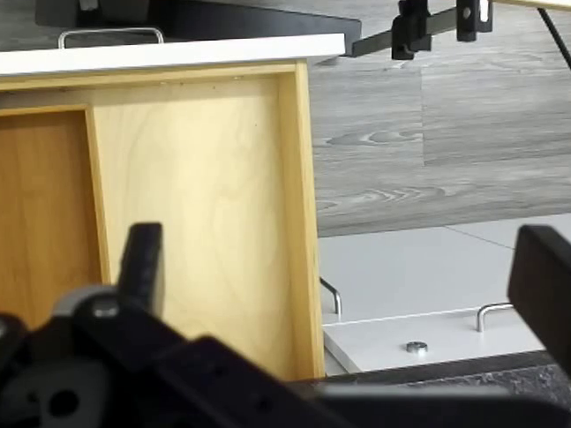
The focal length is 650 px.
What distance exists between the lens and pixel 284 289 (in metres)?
0.746

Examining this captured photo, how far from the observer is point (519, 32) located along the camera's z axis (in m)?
1.558

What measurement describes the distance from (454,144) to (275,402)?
5.028 ft

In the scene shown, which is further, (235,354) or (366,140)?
(366,140)

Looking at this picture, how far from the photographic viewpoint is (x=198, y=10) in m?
1.292

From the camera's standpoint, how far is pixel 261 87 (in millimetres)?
709

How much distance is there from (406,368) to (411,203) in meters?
0.924

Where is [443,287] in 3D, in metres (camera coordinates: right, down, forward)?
(0.227, 0.105, 0.976)

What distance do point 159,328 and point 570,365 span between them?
87 millimetres

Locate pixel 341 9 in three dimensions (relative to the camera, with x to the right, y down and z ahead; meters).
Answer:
(0.122, -0.451, 1.423)

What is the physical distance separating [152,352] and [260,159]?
62.7 cm

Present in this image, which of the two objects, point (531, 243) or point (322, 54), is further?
point (322, 54)

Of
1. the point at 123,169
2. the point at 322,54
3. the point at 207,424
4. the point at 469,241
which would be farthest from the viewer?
the point at 469,241

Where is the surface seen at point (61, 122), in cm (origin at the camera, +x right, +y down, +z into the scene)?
(-23.4, -9.6, 65.3)

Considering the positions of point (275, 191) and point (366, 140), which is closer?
point (275, 191)

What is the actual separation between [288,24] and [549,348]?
1.268 meters

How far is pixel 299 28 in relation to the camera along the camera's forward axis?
135.3cm

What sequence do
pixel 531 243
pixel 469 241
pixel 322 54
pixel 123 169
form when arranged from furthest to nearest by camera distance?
pixel 469 241 → pixel 123 169 → pixel 322 54 → pixel 531 243

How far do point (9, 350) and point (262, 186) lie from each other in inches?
24.69

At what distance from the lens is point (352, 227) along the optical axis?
152.5 cm

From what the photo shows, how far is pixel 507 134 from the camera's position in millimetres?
1586

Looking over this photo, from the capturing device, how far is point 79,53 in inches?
22.86

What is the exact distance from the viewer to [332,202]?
1504 mm
